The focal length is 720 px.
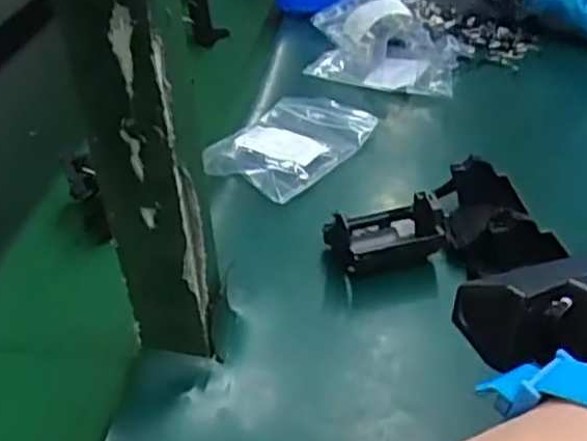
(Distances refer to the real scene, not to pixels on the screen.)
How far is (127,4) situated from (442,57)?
47.0 centimetres

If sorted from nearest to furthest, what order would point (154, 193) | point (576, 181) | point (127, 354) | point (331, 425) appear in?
point (154, 193) → point (331, 425) → point (127, 354) → point (576, 181)

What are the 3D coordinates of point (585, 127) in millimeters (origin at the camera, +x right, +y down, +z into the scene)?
(339, -108, 851)

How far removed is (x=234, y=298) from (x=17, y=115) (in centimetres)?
23.2

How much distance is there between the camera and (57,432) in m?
0.386

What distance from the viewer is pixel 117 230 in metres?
0.360

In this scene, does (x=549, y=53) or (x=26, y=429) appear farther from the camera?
(x=549, y=53)

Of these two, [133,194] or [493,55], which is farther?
[493,55]

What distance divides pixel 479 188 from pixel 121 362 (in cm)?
28.3

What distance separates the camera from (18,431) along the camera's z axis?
389 mm

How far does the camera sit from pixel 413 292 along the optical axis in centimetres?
47.1

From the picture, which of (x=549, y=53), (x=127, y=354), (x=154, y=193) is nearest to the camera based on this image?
(x=154, y=193)

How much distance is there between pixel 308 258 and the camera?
0.500 m

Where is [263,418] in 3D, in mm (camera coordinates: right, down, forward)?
(-16, 104, 378)

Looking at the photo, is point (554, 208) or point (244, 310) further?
point (554, 208)

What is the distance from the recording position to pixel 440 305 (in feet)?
1.526

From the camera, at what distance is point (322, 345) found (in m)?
0.431

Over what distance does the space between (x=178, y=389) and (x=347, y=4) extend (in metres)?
0.571

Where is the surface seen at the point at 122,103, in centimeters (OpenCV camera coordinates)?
(-7.4, -5.1, 31.5)

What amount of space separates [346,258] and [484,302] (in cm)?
19.7

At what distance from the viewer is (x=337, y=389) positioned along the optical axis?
401mm

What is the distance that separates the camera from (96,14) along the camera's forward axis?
0.294m
